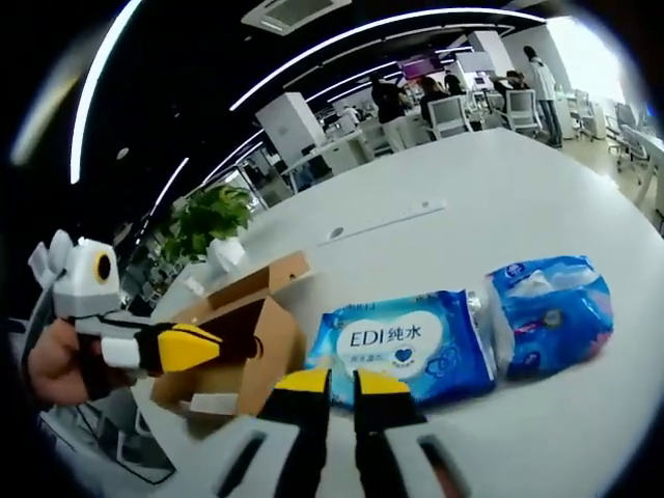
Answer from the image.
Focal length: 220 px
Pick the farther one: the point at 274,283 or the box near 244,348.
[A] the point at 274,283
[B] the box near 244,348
B

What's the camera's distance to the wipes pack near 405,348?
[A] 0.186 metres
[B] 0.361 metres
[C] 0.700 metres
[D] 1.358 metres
A

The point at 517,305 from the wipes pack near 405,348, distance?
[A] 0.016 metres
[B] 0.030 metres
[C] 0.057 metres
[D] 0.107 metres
D

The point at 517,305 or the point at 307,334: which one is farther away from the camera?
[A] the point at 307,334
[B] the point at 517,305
A

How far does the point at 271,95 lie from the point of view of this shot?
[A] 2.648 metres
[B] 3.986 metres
B

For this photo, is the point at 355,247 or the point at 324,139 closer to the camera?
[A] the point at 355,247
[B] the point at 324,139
A

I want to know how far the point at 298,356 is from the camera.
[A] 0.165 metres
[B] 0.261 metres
B

